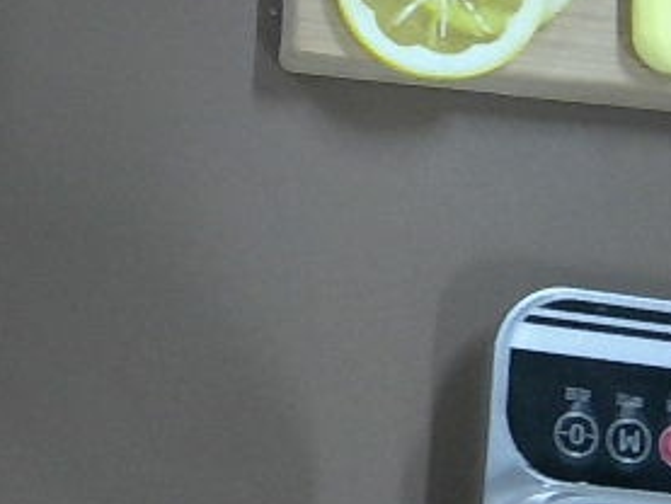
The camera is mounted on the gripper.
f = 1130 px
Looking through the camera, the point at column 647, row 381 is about 31.0 centimetres away.
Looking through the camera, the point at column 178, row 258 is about 30.6 centimetres away.
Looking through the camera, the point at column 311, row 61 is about 31.2 centimetres away.
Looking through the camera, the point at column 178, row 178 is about 30.9 centimetres away.
